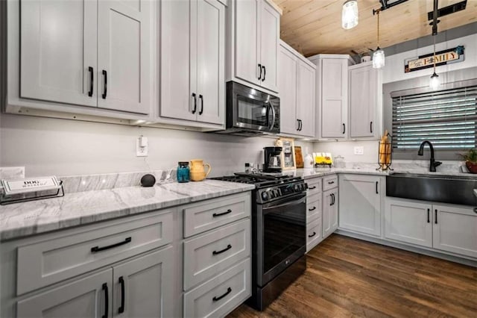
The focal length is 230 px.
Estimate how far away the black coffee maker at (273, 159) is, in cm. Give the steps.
Endpoints: (272, 146), (272, 172)
True size: about 31.6 cm
Apparent size = 172 - 146 = 26 px
Depth = focal length * true size / apparent size = 230 * 31.6 / 26 = 279.5 cm
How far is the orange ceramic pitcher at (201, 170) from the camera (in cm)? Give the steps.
Endpoints: (200, 159), (200, 181)
True size: about 18.2 cm
Apparent size = 181 - 159 = 22 px
Depth = focal length * true size / apparent size = 230 * 18.2 / 22 = 190.3 cm
